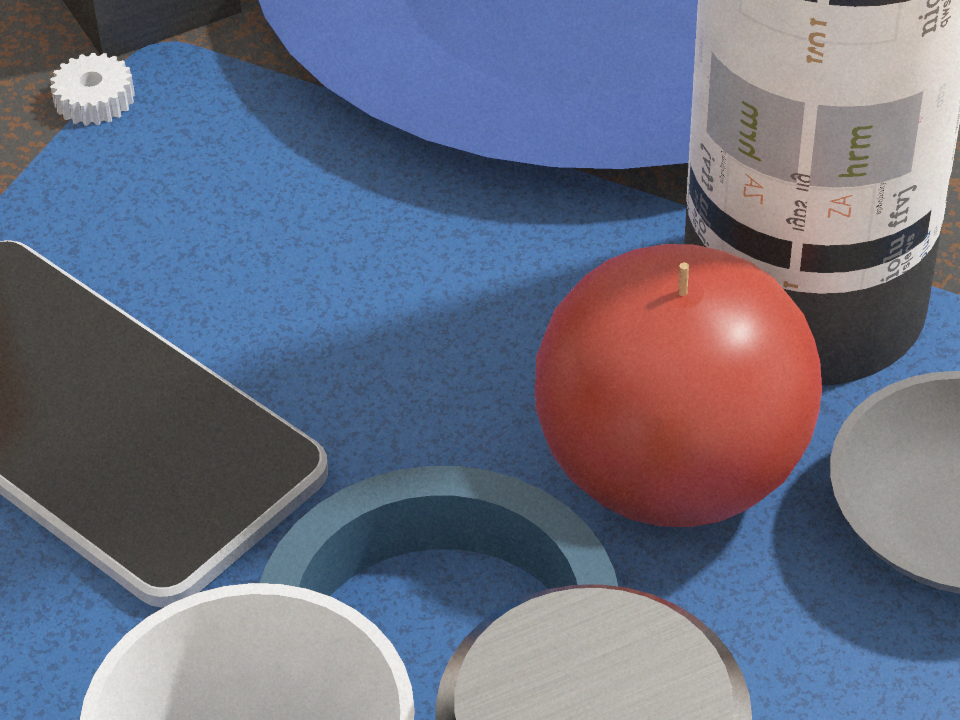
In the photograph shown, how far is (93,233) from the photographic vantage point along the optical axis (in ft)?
2.53

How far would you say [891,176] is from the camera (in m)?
0.66

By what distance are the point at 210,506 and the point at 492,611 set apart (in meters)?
0.09

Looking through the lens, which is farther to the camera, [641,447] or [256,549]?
[256,549]

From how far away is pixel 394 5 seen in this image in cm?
83.6

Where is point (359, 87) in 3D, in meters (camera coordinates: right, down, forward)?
(-0.040, -0.090, 0.789)

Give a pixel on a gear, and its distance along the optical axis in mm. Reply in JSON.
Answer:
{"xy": [92, 89], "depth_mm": 805}

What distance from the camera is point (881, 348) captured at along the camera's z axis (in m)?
0.71

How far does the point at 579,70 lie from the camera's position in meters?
0.81

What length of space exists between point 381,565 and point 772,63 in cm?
17.7

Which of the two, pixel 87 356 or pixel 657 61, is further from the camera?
pixel 657 61

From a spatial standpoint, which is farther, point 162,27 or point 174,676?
point 162,27

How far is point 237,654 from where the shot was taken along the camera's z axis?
0.55 metres

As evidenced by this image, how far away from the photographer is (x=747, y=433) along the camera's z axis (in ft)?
2.09

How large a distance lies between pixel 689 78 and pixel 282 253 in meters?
0.15

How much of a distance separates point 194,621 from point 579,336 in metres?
0.16

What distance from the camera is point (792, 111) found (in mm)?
642

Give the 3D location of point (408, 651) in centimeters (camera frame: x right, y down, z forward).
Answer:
(-2.0, 8.0, 65.7)
